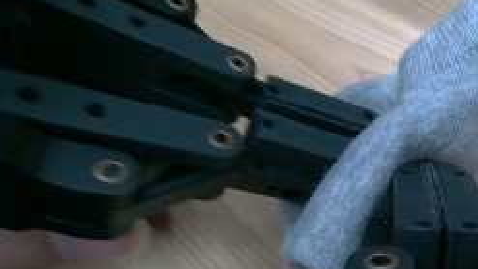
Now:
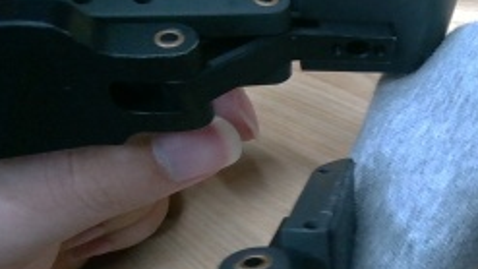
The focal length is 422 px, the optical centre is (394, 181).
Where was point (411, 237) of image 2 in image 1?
hidden
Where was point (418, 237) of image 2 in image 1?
hidden
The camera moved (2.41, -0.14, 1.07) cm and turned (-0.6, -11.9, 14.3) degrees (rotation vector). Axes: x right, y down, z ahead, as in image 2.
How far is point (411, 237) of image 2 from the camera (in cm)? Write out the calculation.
Match in image 1: hidden, so can't triangulate
Estimated depth: about 8.0 cm
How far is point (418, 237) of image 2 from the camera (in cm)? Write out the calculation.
Match in image 1: hidden, so can't triangulate
Estimated depth: about 7.9 cm
